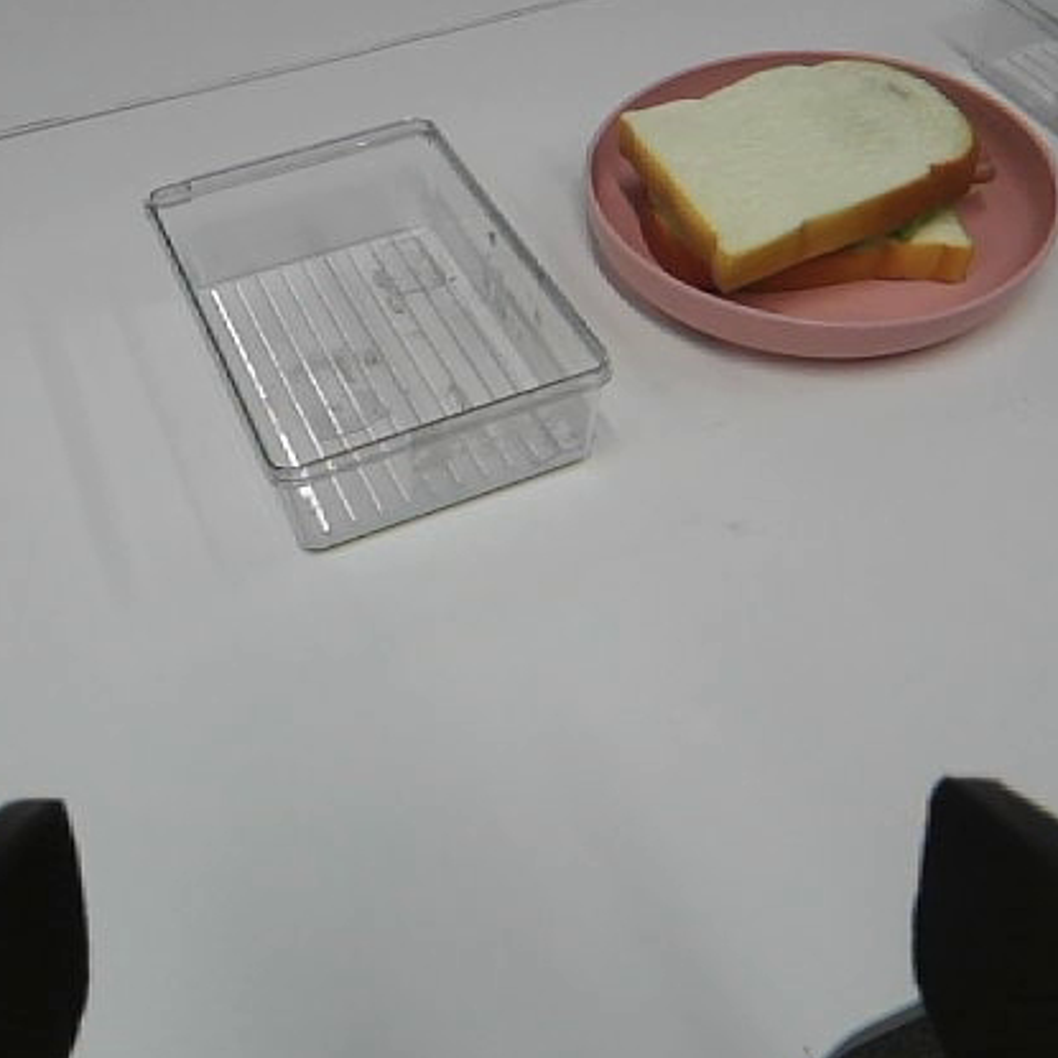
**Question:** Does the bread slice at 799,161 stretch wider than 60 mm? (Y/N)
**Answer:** Y.

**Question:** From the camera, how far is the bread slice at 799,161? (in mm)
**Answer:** Approx. 535 mm.

